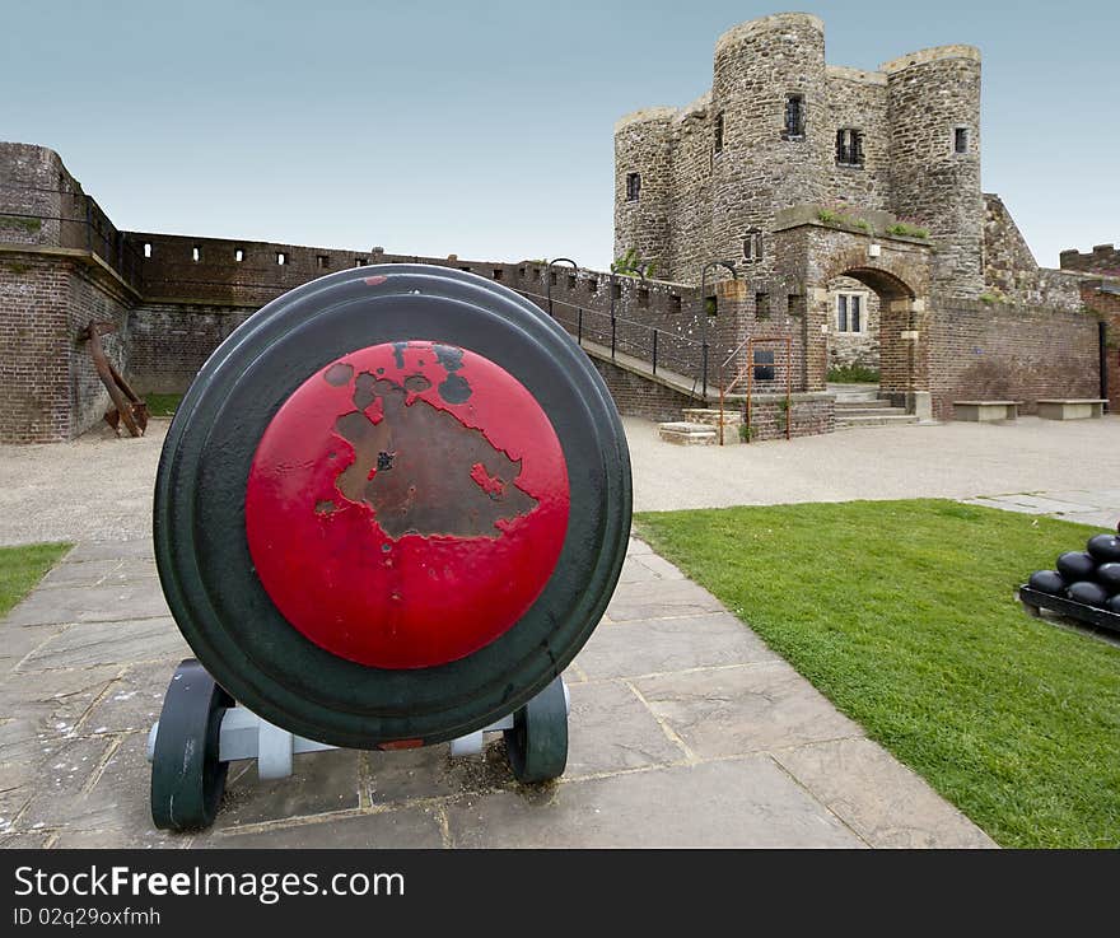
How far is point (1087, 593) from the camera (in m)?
3.28
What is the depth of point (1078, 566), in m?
3.46
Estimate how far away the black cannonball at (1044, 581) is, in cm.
350.0
